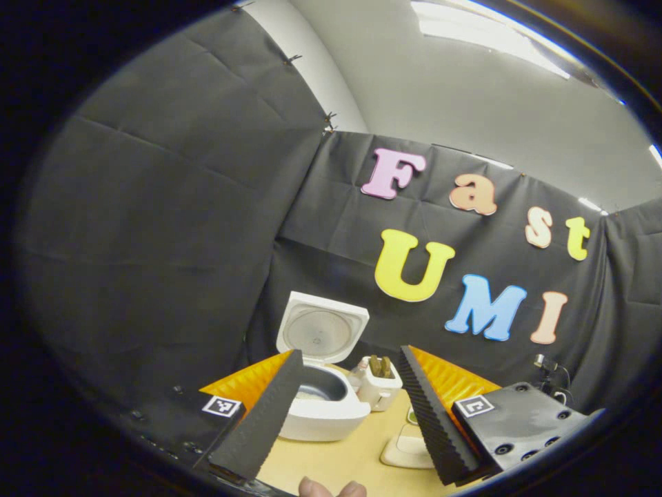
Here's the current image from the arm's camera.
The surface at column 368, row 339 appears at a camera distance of 39 in.
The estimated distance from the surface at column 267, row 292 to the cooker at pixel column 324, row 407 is 35 in.
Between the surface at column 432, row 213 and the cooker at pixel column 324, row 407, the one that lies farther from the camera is the surface at column 432, row 213.
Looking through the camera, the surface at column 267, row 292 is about 47 in away.
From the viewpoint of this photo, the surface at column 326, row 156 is 52 in away.
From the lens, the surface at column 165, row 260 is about 26 in away.
